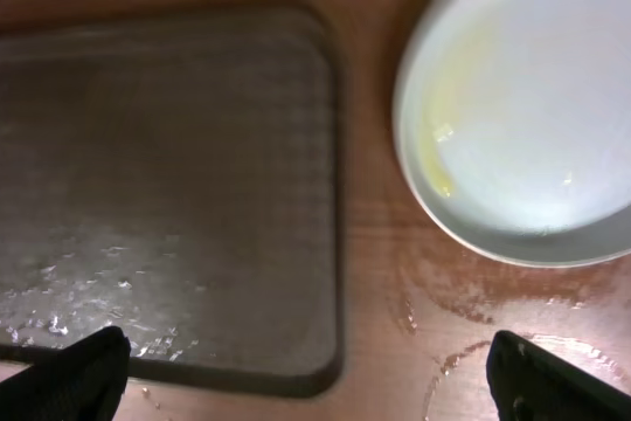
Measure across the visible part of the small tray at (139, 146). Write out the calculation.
Physical span ≈ 31.4 cm
Edges: (135, 22), (140, 377)
Apparent span = sqrt((140 - 135)^2 + (377 - 22)^2) = 355 px
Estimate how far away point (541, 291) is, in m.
0.256
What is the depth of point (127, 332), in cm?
35.5
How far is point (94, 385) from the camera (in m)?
0.081
